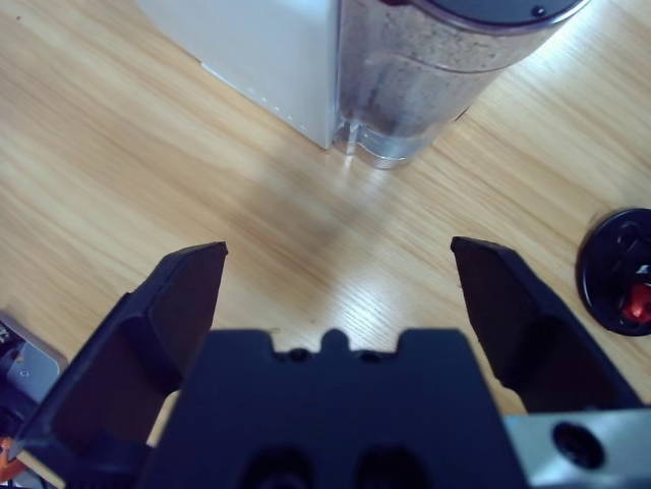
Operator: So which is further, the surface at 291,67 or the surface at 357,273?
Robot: surface at 357,273
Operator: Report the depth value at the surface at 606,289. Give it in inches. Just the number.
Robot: 10.0
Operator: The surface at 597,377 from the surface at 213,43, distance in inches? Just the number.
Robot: 9.8
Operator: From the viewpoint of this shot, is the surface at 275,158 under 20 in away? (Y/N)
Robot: Y
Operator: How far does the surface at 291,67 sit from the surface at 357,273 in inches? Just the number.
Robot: 6.2
